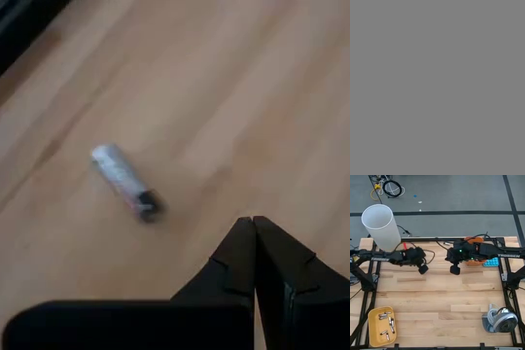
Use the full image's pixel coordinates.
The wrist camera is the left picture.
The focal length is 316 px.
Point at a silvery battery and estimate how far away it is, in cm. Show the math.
Position in the image: (124, 181)
Edges: (116, 189), (137, 173)
Span in pixels = √((137 - 116)² + (189 - 173)²) = 26 px
Actual span ≈ 1.5 cm
Depth = focal length · actual span / span in pixels = 316 · 1.5 / 26 = 18.2 cm
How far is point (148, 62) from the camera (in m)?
0.198
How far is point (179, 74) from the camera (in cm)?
19.4
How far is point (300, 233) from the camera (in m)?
0.163
